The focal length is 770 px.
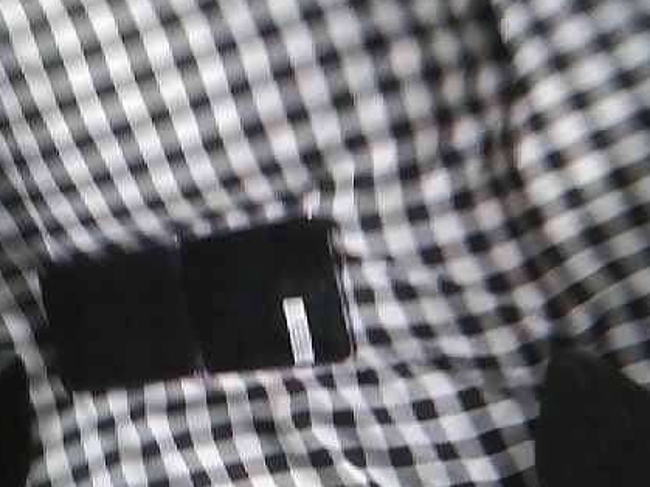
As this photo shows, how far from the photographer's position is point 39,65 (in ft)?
1.186

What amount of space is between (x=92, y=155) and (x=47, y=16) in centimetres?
6.8

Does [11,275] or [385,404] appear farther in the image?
[11,275]

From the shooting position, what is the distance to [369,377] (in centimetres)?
36.1

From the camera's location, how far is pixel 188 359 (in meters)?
0.390

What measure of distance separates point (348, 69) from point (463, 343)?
13.2 cm

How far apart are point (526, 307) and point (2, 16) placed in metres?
0.282

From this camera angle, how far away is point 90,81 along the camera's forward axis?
356 mm

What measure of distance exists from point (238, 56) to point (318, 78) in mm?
38

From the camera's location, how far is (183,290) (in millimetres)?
384

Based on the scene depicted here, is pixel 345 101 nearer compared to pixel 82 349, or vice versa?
pixel 345 101

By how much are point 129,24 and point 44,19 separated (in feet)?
0.148

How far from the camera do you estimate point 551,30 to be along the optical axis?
35.7 cm

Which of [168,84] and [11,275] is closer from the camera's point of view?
[168,84]

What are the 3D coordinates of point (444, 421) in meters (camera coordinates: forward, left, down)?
(0.359, -0.055, 0.081)

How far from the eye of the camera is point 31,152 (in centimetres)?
37.6

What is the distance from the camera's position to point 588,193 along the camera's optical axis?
1.179 feet

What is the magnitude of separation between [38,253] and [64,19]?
0.411 feet

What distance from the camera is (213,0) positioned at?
33.4 cm

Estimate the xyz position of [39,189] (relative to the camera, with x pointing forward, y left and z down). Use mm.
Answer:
(383, 144, -27)

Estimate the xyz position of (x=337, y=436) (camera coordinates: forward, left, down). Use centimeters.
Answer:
(37.0, -0.6, 9.2)
